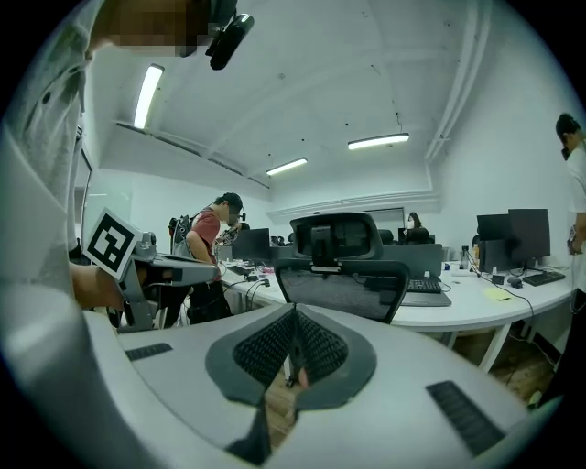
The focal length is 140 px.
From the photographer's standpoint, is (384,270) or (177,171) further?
(177,171)

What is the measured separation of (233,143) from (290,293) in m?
3.753

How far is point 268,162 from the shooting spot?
155.00 inches

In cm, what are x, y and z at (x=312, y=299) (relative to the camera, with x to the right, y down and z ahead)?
(7.6, 26.6, 52.5)

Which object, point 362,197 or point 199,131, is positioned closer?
point 199,131

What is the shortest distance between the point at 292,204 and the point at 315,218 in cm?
437.2

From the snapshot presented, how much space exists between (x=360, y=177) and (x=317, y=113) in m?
1.980

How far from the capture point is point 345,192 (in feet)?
12.004

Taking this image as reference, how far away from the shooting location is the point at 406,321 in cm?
40.1

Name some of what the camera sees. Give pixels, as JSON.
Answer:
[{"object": "table", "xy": [477, 307]}]

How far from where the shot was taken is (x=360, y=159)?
3.268 meters

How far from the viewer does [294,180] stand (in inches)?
175.78

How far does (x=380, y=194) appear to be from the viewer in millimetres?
3076

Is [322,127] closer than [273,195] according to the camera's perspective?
Yes

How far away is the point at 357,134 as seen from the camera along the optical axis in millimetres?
2618

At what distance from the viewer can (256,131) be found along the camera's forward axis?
8.600 feet

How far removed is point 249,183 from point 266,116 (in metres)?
2.487

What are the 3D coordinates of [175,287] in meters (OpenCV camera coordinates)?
(-0.172, 0.077, 0.157)
